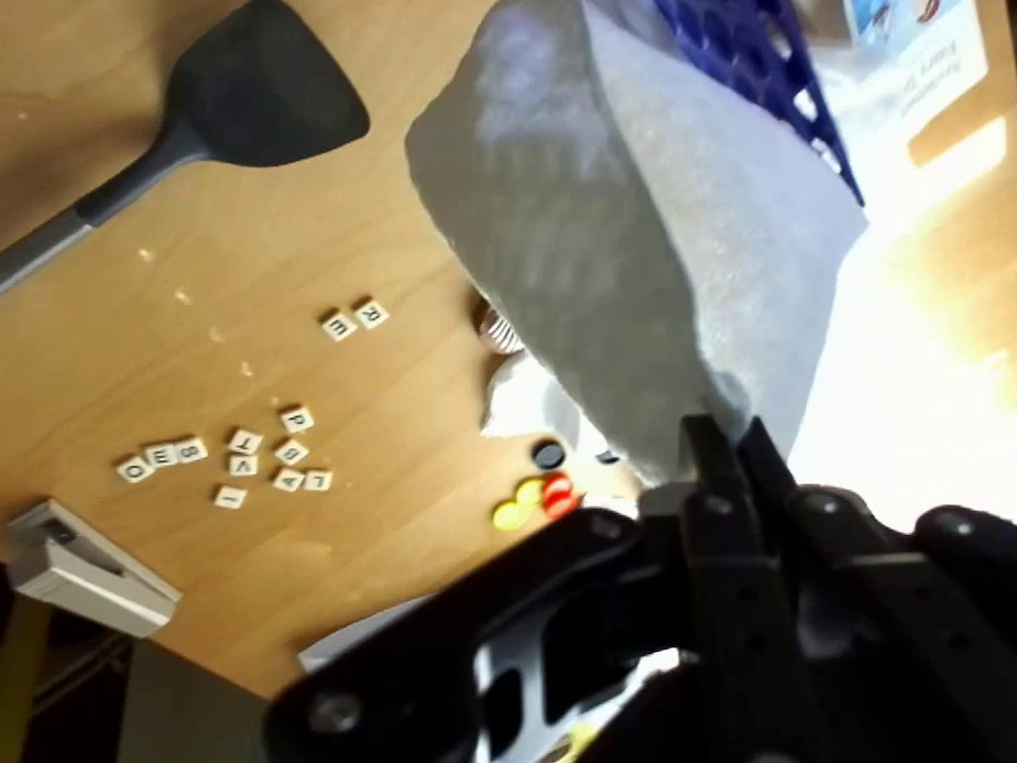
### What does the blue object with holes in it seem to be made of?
It seems to be made of plastic.

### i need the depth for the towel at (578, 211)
approx. 17.6 cm

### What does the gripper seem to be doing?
Picking up a grey cloth

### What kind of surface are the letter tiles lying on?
They are lying on a light brown wooden surface.

